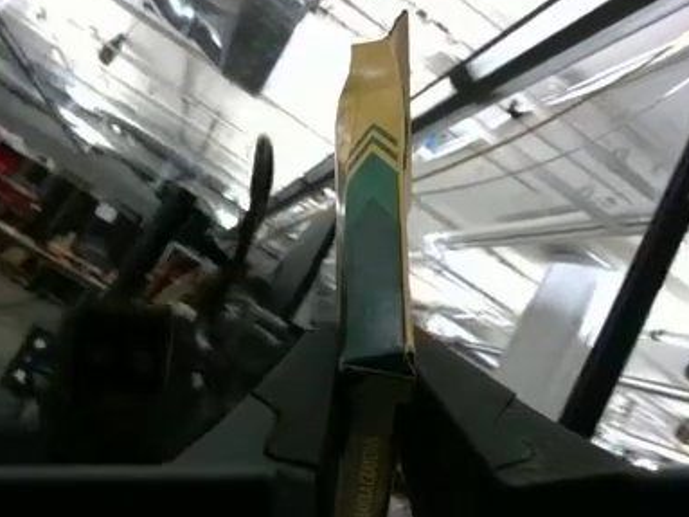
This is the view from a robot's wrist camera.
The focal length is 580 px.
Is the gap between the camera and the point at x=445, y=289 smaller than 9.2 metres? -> Yes
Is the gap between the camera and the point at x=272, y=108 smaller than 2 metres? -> No
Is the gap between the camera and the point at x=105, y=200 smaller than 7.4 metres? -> Yes
